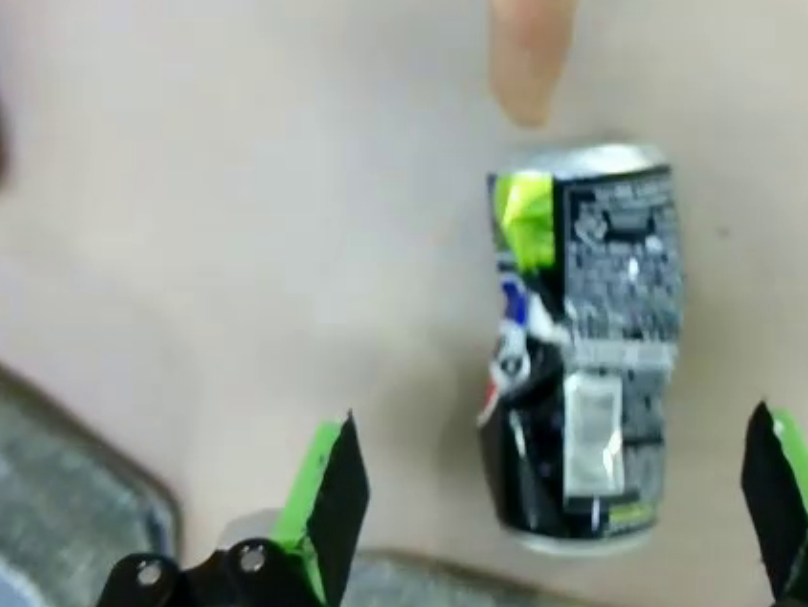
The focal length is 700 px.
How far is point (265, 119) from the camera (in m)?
0.223
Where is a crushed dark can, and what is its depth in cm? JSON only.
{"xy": [581, 347], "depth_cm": 18.5}
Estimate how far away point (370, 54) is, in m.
0.221
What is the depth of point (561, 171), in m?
0.175
